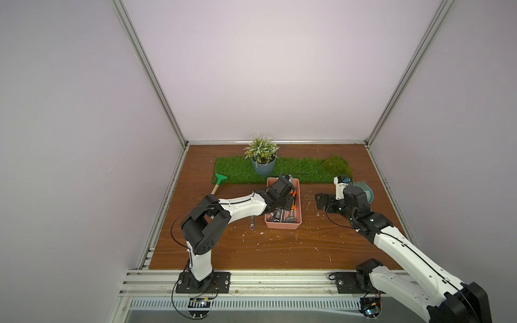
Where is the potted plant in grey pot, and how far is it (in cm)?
(262, 150), 94.7 cm
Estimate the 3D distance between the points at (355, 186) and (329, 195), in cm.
11.1
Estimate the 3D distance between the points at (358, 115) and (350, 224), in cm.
72.3
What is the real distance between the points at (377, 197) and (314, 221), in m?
0.346
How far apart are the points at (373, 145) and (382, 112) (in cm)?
23.7
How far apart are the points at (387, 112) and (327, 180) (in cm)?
49.2
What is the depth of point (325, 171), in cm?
107.4
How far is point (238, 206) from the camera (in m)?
0.553
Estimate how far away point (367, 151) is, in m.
1.209
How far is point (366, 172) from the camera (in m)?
1.079
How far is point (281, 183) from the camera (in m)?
0.714
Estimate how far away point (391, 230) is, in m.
0.539
